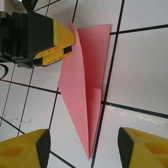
I need to move sideways to line up with the paper @ <81, 68>, and the move is 0.2 centimeters to the left.
Along the tool axis, the paper @ <81, 68> sits beyond the tool tip by 13.7 centimeters.
